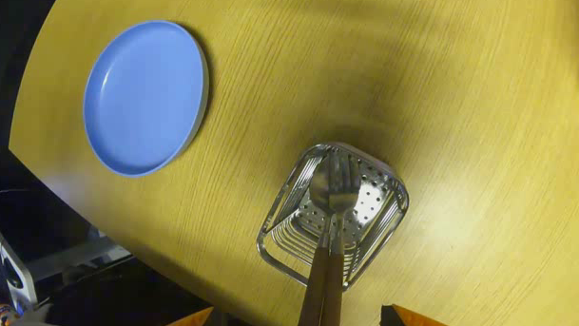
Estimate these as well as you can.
1. distance from camera to the spot at column 164, row 30?
A) 0.225m B) 0.155m C) 0.328m
C) 0.328m
2. Can you tell how much farther the camera is from the spot at column 74, row 99 than from the spot at column 272, row 13?
A) 0.074m B) 0.105m
B) 0.105m
3. If you measured from the camera, would the spot at column 537, row 208 or the spot at column 194, row 95 be closer?
A) the spot at column 194, row 95 B) the spot at column 537, row 208
B) the spot at column 537, row 208
4. Tell me how far it is between the spot at column 537, row 208 and the spot at column 194, row 95.
A) 0.220m B) 0.635m C) 0.373m
C) 0.373m
5. depth of the spot at column 226, row 283
A) 0.189m B) 0.336m
B) 0.336m
6. How far is the spot at column 272, row 13 away from the spot at column 164, row 30?
A) 0.293m B) 0.134m
B) 0.134m
7. What's the depth of the spot at column 518, row 153 in this frame?
A) 0.229m B) 0.402m C) 0.705m
A) 0.229m
